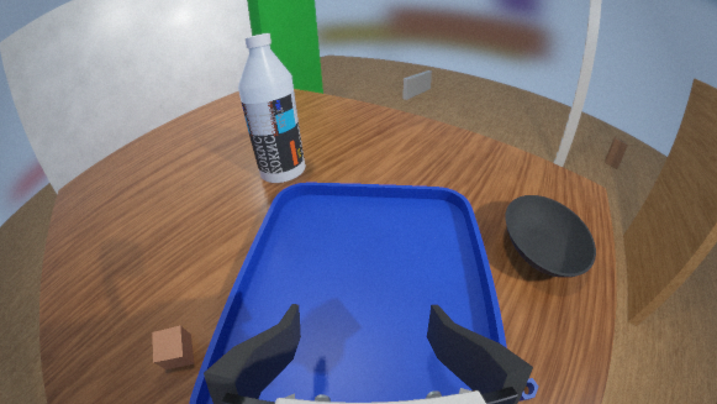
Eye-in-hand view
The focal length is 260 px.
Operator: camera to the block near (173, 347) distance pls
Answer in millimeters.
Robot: 149
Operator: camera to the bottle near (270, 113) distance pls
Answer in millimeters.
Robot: 283
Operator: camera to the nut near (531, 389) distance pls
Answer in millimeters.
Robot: 133
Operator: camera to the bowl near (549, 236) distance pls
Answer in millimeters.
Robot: 248
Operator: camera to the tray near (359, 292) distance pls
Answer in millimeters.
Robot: 215
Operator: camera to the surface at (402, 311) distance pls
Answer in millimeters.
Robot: 199
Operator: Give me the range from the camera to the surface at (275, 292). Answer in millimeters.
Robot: 214
